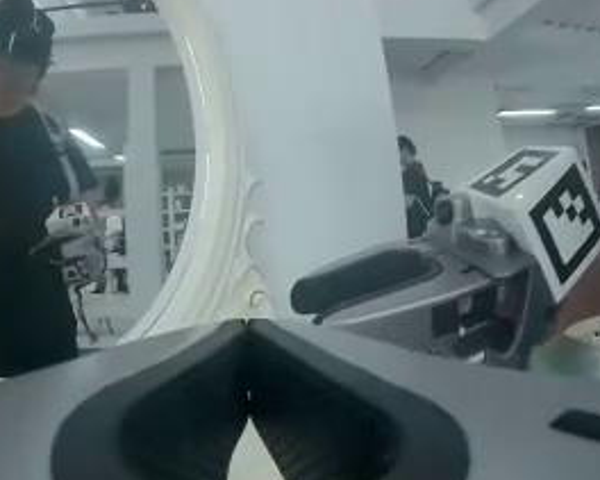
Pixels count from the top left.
Depth reading at the spot at pixel column 501, row 53 in m? Number only.
3.17

Depth reading at the spot at pixel column 203, row 160 in m? Number only.
0.48

Depth reading at the spot at pixel column 526, row 85 in m? Number only.
4.35

Depth reading at the spot at pixel column 396, row 32 in m? Number only.
2.41

